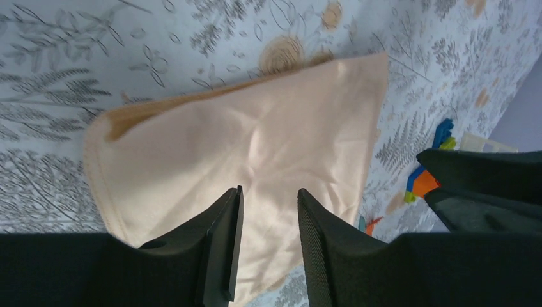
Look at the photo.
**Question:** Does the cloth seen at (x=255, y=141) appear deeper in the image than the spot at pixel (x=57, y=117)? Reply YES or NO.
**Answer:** YES

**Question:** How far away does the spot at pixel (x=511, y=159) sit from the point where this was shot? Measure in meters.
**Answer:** 0.199 m

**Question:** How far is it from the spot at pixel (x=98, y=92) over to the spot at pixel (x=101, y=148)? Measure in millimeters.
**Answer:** 28 mm

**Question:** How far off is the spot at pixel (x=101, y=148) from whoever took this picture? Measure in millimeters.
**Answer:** 139 mm

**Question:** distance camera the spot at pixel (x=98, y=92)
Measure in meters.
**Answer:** 0.133 m

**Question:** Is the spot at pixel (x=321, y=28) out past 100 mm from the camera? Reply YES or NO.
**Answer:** YES

